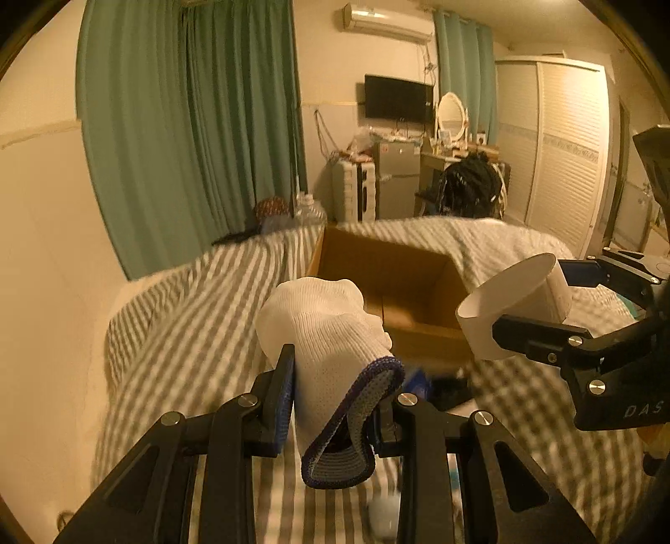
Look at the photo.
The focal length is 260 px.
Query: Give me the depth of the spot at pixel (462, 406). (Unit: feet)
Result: 0.8 feet
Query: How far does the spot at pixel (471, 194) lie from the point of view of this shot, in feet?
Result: 4.2 feet
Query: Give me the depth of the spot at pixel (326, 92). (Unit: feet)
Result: 6.2 feet
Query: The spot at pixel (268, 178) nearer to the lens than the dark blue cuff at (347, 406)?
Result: no
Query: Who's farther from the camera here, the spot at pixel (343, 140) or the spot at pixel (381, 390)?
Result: the spot at pixel (343, 140)
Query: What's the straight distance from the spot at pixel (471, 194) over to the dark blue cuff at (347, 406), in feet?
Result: 5.2 feet
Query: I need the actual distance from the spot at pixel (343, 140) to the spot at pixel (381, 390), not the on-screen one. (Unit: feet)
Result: 8.1 feet
